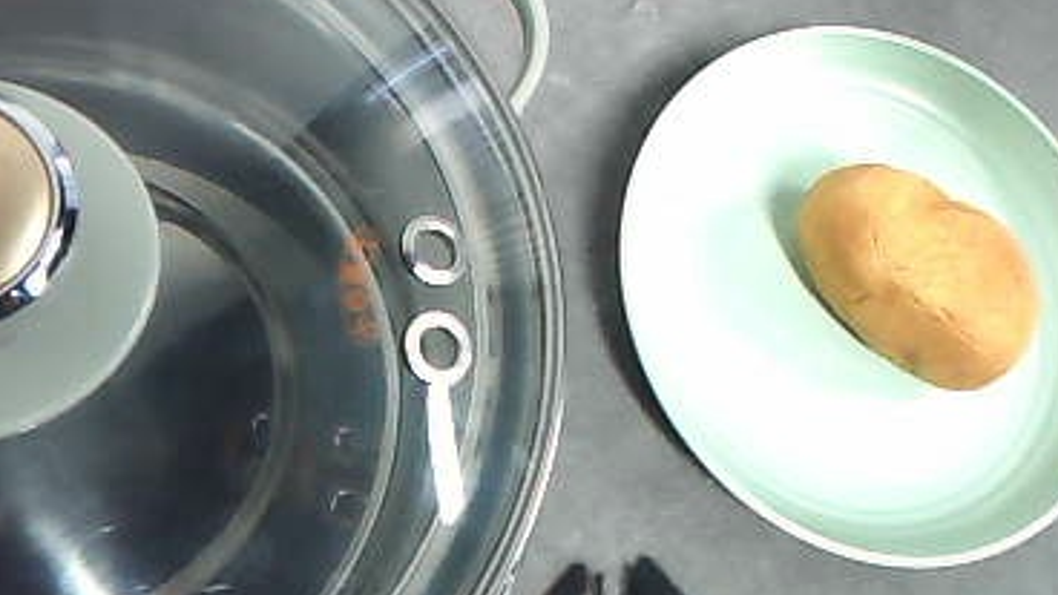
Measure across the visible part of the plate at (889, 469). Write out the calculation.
Physical size: about 20.3 cm
Edge pixels: (875, 33), (875, 561)
Size in pixels = 561 - 33 = 528 px
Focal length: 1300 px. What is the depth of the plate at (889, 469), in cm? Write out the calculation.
Depth = focal length * physical size / size in pixels = 1300 * 20.3 / 528 = 50.0 cm
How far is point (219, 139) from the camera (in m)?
0.38
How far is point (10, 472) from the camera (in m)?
0.36
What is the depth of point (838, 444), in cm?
47.7
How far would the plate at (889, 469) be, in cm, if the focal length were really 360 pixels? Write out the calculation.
Depth = focal length * physical size / size in pixels = 360 * 20.3 / 528 = 13.8 cm
